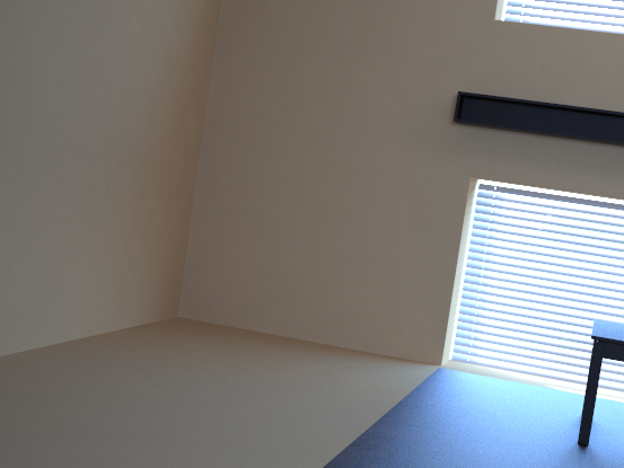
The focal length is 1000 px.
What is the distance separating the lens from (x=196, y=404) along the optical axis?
513 cm

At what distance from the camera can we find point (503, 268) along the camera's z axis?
7477mm

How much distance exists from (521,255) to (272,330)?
1.97 metres

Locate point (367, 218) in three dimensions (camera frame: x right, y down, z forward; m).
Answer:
(0.41, -0.12, 7.41)

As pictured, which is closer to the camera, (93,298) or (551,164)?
(93,298)

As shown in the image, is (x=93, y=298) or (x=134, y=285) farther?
(x=134, y=285)

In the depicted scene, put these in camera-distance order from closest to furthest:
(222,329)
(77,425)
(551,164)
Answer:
(77,425)
(551,164)
(222,329)

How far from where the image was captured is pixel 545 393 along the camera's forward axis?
6.74 m

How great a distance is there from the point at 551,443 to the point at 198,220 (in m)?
3.53

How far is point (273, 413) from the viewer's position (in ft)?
16.9

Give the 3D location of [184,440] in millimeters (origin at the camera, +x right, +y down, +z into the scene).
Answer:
(-557, 908, 4452)

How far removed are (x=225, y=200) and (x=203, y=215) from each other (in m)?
0.21

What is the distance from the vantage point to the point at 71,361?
575 centimetres

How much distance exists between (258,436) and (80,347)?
6.23 ft

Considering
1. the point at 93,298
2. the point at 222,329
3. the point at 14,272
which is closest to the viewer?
the point at 14,272

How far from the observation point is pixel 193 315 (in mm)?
7820

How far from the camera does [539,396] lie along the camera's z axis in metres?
6.59

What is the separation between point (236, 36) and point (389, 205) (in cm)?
176

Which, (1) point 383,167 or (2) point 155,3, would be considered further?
(1) point 383,167

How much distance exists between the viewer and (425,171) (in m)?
7.28

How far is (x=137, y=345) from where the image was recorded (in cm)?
647

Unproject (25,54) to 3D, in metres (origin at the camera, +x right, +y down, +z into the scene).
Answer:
(-1.51, -0.95, 5.43)

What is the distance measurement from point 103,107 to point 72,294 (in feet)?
3.83
